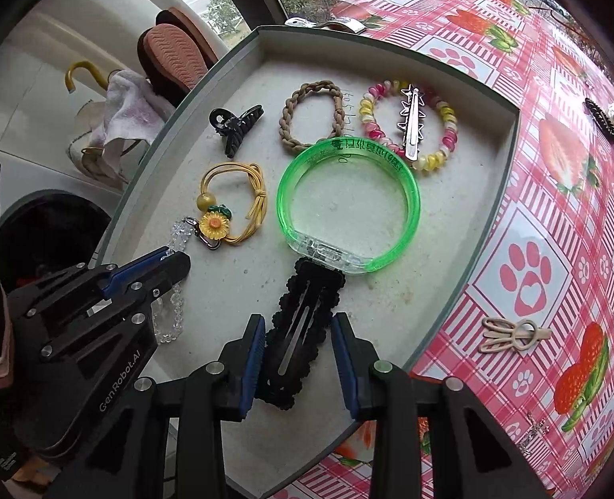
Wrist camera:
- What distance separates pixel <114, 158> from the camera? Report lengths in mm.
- 319 mm
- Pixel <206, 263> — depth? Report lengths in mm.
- 152 mm
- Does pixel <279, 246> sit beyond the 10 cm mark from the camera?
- Yes
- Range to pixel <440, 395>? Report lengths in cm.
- 6.1 cm
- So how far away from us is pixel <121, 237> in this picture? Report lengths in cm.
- 16.0 cm
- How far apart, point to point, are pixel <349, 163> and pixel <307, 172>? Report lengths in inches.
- 1.0 in
